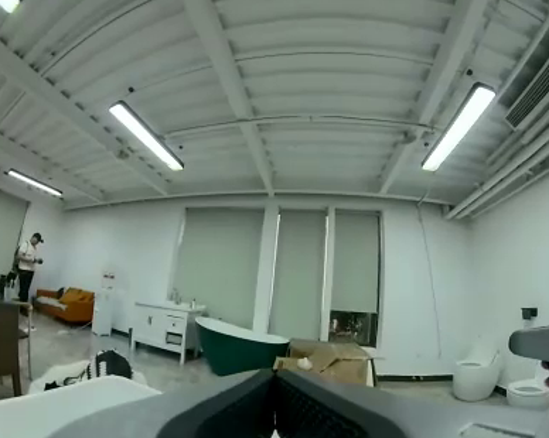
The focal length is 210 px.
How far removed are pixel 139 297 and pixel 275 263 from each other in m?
2.559

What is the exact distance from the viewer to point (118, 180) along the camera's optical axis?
11.885 feet

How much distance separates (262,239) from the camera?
11.161 ft

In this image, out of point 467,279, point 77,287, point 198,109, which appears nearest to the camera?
point 198,109

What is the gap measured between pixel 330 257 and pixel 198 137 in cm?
247.6

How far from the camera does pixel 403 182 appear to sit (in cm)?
303.5

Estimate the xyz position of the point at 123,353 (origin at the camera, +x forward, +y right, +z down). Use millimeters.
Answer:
(2274, -2200, 1834)

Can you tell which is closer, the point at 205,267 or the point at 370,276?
the point at 370,276

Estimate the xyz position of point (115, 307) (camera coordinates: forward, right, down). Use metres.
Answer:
(3.281, -3.076, 1.558)

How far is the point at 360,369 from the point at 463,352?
97.74 inches

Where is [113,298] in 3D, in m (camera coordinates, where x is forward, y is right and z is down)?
(3.297, -3.081, 1.388)

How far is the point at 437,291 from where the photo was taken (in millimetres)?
2608

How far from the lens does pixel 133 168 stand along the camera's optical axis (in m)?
2.954

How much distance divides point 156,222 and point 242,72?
10.293ft

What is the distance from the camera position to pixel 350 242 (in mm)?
3262

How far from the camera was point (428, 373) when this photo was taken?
2154mm

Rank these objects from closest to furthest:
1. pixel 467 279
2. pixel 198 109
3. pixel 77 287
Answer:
pixel 198 109 < pixel 467 279 < pixel 77 287

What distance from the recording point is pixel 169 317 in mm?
2630

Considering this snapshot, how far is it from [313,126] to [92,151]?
3.243 meters

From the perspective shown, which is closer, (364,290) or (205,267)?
(364,290)

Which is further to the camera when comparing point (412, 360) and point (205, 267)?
point (205, 267)

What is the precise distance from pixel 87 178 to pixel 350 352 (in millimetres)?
5193

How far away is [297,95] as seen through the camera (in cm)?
201.0
